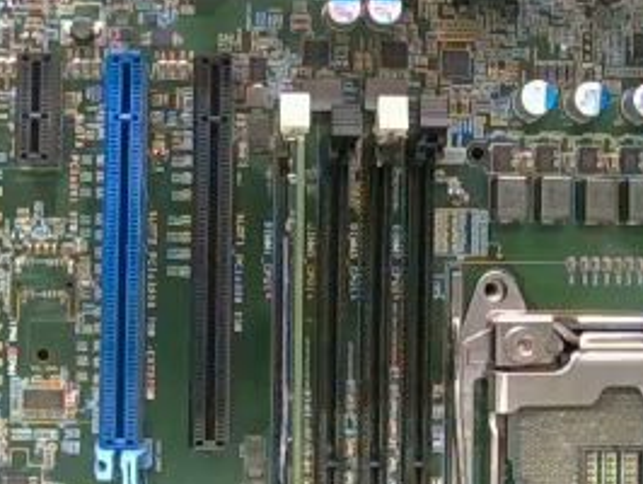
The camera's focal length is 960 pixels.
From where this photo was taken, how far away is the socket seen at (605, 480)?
0.232 metres
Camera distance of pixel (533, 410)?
0.230 metres
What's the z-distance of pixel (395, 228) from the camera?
0.230 metres
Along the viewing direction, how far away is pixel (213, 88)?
0.219 metres
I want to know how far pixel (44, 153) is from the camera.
0.215 metres
